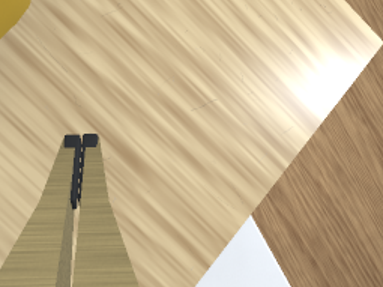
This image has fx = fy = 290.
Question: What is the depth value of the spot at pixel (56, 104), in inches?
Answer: About 5.5 inches

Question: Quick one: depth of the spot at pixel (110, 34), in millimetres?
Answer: About 148 millimetres

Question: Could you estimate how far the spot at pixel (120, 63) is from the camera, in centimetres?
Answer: About 15.2 centimetres

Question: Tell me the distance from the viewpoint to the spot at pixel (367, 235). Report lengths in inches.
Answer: About 46.1 inches

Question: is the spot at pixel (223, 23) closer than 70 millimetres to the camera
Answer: No

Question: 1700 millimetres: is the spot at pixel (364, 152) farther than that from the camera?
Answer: No

